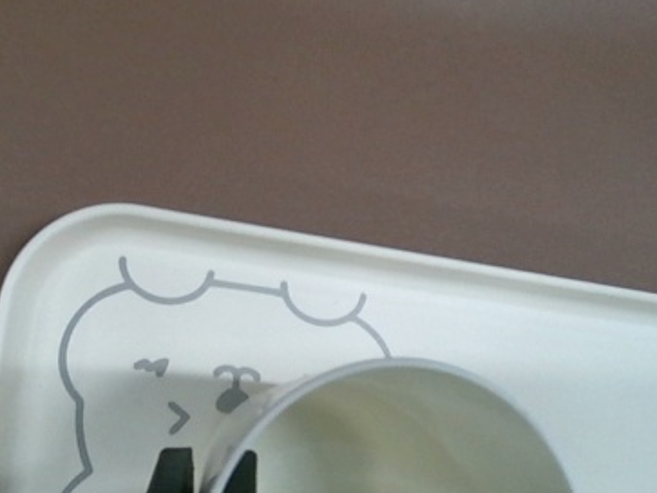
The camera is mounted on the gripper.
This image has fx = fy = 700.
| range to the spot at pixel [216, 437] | 0.200 metres. |
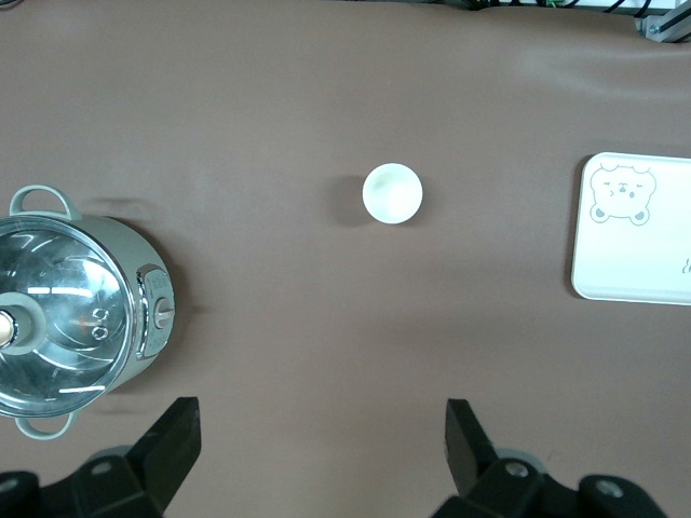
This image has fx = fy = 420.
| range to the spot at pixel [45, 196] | 0.606 metres. |
